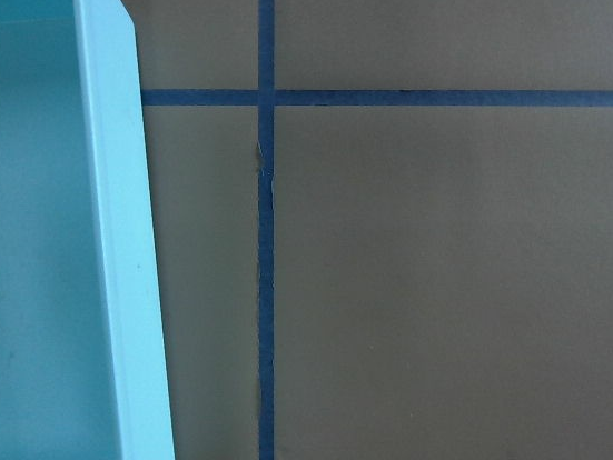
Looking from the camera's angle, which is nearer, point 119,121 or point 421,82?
point 119,121

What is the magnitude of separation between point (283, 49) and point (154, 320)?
18.7cm

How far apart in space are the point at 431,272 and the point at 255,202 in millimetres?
123

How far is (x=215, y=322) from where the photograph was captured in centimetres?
33.3

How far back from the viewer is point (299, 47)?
0.332 metres

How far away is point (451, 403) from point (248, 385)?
133 mm

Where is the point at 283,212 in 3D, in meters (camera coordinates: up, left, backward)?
(0.011, 0.015, -0.333)

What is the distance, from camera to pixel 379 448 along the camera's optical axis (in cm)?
33.3

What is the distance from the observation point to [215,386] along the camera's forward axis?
13.13 inches

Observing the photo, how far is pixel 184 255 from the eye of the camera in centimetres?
33.3

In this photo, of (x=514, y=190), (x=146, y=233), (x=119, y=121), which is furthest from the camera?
(x=514, y=190)

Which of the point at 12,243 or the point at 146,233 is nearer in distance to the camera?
the point at 146,233

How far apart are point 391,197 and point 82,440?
0.827 ft

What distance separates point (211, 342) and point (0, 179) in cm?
16.9

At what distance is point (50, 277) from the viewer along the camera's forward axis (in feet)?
1.087

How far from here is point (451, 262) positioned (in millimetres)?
332

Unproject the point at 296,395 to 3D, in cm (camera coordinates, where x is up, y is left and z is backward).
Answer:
(-10.7, 0.6, -33.3)

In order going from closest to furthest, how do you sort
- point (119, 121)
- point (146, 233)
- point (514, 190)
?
point (119, 121)
point (146, 233)
point (514, 190)

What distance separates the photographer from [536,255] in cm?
33.1

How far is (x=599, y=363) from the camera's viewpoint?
1.087 feet

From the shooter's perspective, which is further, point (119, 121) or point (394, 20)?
point (394, 20)

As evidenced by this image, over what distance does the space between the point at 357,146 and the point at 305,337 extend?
5.06 inches

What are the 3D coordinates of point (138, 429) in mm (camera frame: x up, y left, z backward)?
(-98, 83, -255)
